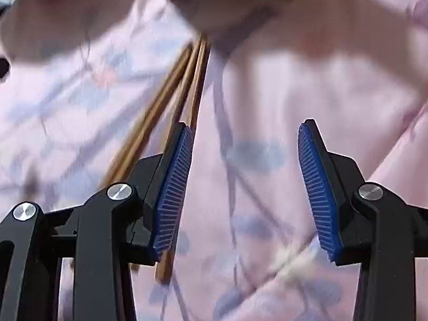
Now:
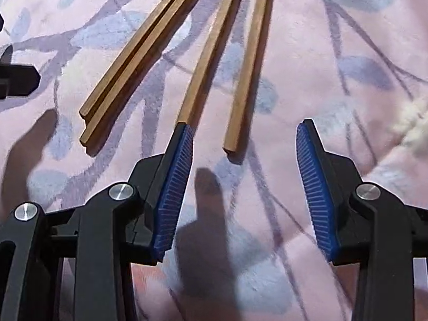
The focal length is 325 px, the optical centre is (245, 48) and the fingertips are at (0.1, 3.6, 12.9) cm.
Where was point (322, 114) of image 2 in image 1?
[218, 259]
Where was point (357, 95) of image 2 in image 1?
[243, 246]
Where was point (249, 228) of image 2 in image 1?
out of view
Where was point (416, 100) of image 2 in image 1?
[289, 247]
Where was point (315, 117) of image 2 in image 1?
[213, 261]
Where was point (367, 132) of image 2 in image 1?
[248, 271]
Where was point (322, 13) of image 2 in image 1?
[224, 179]
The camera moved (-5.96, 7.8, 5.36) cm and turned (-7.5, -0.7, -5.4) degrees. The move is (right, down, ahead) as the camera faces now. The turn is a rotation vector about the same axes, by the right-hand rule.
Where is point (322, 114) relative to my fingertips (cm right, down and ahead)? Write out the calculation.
In image 1: (218, 259)
Lens distortion: too large to triangulate
Depth ≈ 13.6 cm
Right of the camera ≈ 3.3 cm
Down from the camera ≈ 2.9 cm
Offset = (right, down, depth) - fingertips = (3.3, 2.9, 13.6) - (0.1, 3.6, 12.9) = (3.2, -0.7, 0.7) cm
Between the fingers? maybe
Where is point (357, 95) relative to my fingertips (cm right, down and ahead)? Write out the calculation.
In image 1: (243, 246)
Lens distortion: too large to triangulate
Depth ≈ 13.9 cm
Right of the camera ≈ 5.0 cm
Down from the camera ≈ 2.1 cm
Offset = (right, down, depth) - fingertips = (5.0, 2.1, 13.9) - (0.1, 3.6, 12.9) = (4.9, -1.5, 1.0) cm
Between the fingers? maybe
